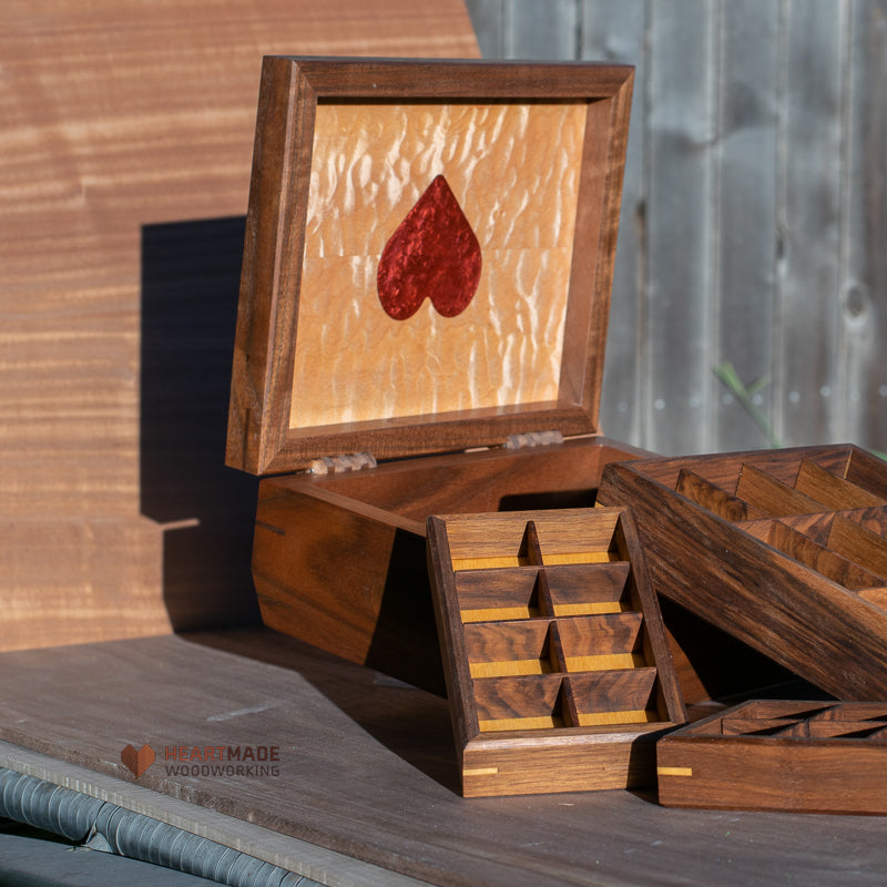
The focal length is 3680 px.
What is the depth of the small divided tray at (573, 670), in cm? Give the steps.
Edges: (557, 509), (557, 792)
Physical size ≈ 18.0 cm
Size in the image = 792 - 509 = 283 px
Depth = focal length * physical size / size in the image = 3680 * 18.0 / 283 = 234.1 cm
